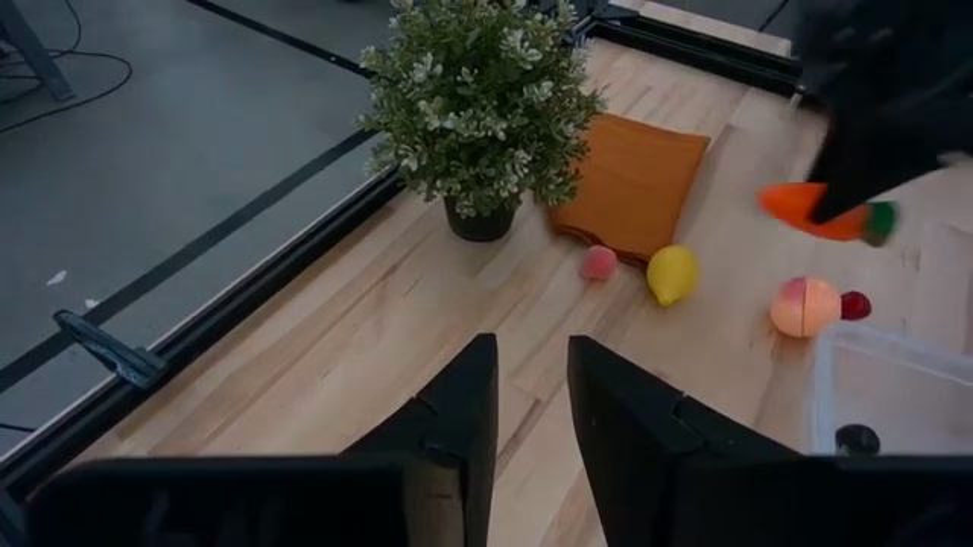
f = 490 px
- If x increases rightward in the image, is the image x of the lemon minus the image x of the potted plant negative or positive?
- Positive.
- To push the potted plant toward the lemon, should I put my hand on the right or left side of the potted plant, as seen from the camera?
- Left.
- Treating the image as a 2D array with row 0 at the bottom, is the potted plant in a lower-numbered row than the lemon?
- No.
